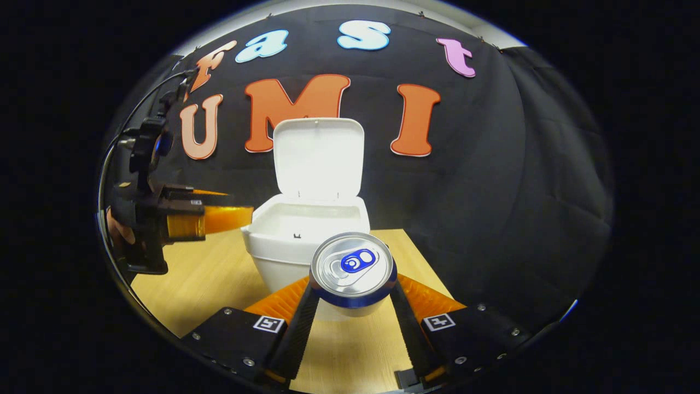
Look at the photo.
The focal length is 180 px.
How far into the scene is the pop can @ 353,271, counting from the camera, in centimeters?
10.2 cm
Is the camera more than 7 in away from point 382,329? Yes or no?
Yes
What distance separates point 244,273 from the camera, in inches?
15.7 in
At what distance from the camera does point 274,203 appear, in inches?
12.5 in
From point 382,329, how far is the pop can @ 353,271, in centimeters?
30.4 cm
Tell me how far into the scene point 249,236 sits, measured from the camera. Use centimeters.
18.9 cm
